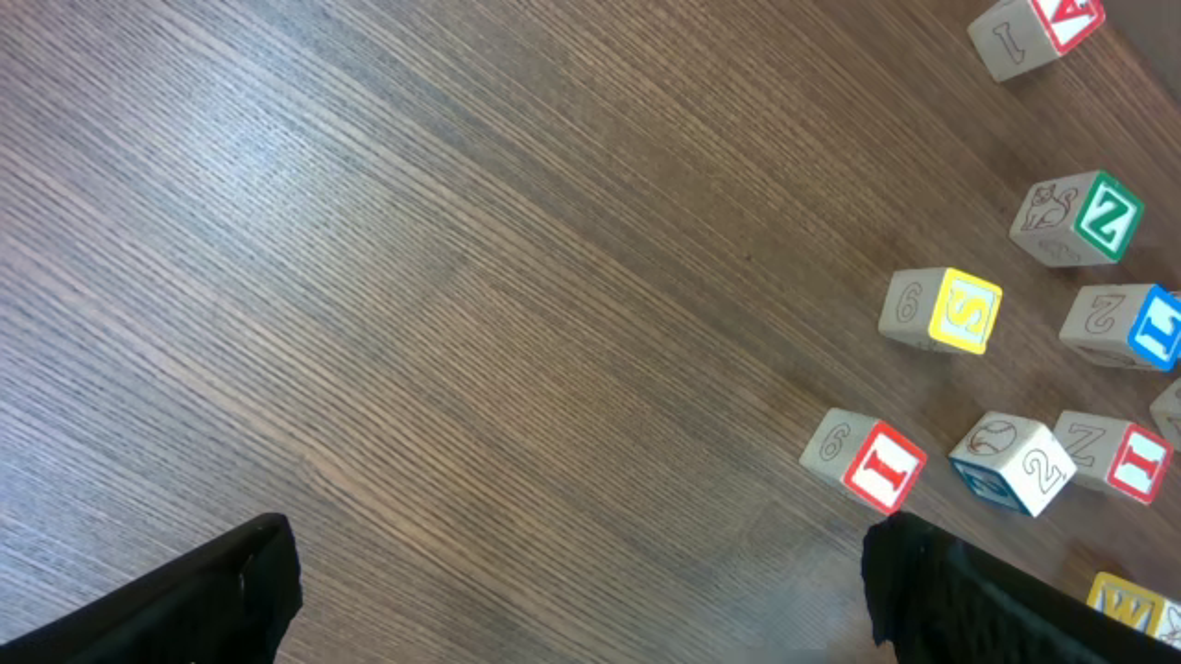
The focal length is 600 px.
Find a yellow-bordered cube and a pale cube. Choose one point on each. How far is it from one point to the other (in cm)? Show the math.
Yellow-bordered cube: at (969, 296), depth ≈ 24.2 cm
Pale cube: at (1015, 467), depth ≈ 25.2 cm
Offset in the image plane ≈ 7.7 cm
Depth offset = 25.2 − 24.2 = 1.0 cm
Distance = √(offset in the image plane² + depth offset²) = √(7.7² + 1.0²) = 7.8 cm
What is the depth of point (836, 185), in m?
0.26
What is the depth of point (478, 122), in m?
0.23
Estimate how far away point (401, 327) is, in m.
0.22
